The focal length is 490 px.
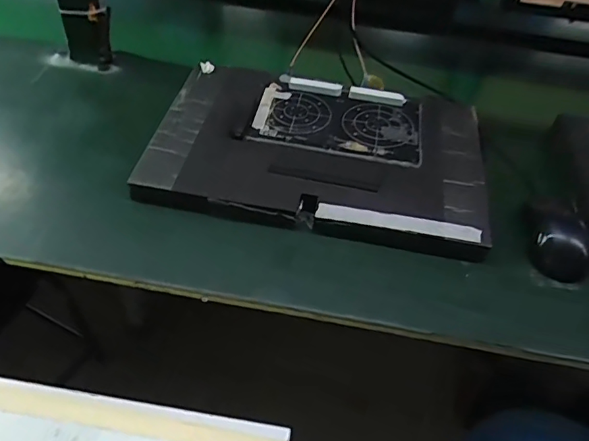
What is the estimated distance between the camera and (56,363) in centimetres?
115.4

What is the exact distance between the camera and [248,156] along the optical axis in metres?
0.561

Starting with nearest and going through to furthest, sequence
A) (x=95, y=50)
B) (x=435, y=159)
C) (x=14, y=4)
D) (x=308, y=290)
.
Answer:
(x=308, y=290) → (x=435, y=159) → (x=95, y=50) → (x=14, y=4)

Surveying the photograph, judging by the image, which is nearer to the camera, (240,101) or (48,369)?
(240,101)

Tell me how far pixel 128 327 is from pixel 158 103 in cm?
60.1

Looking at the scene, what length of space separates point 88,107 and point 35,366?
749mm

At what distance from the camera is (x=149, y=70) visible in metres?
0.725

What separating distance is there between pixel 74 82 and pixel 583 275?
67.7 cm

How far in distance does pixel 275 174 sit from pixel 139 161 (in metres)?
0.152

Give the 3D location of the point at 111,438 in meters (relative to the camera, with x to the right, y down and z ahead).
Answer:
(-0.179, 0.213, 0.476)

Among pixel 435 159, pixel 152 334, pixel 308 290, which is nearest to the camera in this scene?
pixel 308 290

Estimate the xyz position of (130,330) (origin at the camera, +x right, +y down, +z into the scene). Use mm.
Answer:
(-362, 244, 1075)

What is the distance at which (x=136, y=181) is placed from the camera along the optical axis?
0.522 meters

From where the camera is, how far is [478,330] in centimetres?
45.4

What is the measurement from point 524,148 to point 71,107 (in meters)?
0.616

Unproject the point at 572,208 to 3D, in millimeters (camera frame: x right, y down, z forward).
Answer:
(313, -14, 547)

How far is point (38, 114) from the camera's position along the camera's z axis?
2.088 ft

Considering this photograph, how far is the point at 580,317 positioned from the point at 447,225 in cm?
15.2

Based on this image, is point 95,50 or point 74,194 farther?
point 95,50

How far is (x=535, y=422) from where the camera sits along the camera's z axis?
0.598 m

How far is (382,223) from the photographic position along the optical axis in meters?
0.510

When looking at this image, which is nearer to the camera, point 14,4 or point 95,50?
point 95,50

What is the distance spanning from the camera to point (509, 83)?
0.892 metres
